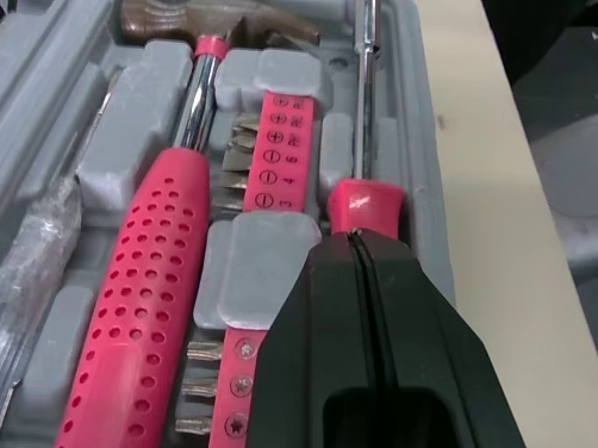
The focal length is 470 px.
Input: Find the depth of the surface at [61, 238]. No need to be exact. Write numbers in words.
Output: One hundred twenty-one millimetres
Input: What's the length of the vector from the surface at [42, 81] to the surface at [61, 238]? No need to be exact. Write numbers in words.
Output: Fifty-eight millimetres
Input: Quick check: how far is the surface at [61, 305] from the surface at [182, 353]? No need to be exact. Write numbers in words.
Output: Thirty-two millimetres
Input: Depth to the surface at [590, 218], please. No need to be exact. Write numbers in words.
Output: Two hundred forty-four millimetres
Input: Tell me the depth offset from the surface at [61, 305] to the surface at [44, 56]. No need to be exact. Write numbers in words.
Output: Forty-one millimetres
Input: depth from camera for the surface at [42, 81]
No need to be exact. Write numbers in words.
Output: One hundred forty-six millimetres
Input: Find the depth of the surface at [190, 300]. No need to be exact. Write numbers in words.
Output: One hundred thirteen millimetres
